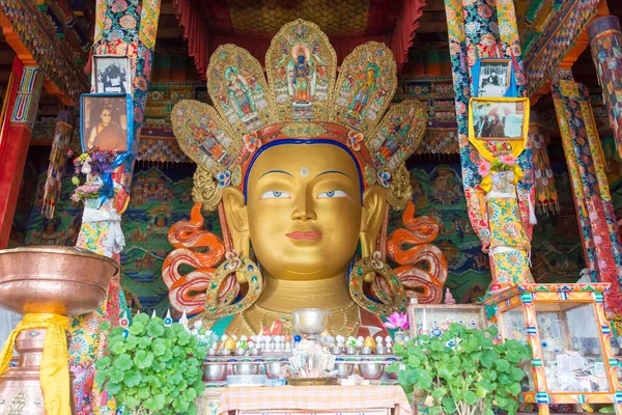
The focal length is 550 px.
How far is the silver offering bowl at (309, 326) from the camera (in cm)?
327.0
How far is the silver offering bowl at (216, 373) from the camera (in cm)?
352.0
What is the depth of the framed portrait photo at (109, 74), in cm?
422.3
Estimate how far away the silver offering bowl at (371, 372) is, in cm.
358.0
